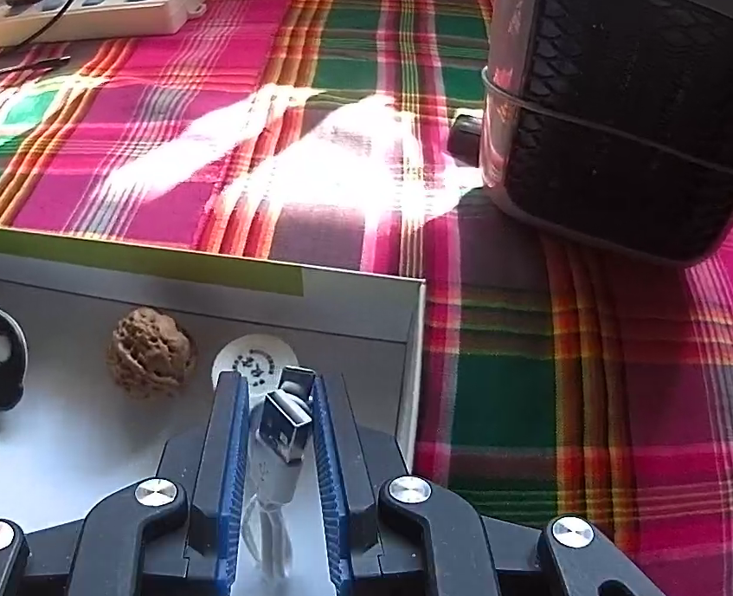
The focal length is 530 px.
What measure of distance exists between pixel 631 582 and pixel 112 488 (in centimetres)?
14.7

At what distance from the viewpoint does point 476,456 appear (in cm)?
16.5

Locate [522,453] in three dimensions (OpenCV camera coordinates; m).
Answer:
(0.052, 0.051, 0.166)

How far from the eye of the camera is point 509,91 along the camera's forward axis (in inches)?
6.81

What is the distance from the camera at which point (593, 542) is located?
72mm

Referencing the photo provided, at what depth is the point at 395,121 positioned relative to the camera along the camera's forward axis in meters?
0.260

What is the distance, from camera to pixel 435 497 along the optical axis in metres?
0.083

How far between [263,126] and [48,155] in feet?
0.389

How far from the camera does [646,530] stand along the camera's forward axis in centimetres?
14.9

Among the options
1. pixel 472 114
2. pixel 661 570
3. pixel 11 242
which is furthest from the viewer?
pixel 472 114

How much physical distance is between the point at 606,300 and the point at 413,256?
0.082 meters

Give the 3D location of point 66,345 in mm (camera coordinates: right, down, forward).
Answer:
(-111, 19, 175)

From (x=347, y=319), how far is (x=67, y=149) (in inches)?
7.33

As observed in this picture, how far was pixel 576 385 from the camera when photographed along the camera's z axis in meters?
0.180

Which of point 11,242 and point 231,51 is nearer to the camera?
point 11,242

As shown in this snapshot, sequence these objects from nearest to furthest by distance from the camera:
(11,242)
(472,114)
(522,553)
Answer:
(522,553), (11,242), (472,114)

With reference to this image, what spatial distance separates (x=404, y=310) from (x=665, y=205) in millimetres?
108

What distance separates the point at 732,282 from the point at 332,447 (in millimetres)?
218

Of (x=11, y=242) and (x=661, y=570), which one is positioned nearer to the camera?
(x=661, y=570)

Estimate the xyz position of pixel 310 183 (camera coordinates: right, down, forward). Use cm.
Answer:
(-2.5, -5.1, 23.2)

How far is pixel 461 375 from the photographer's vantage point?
18.2 cm

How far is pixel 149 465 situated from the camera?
0.154 metres

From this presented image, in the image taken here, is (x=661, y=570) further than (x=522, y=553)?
Yes
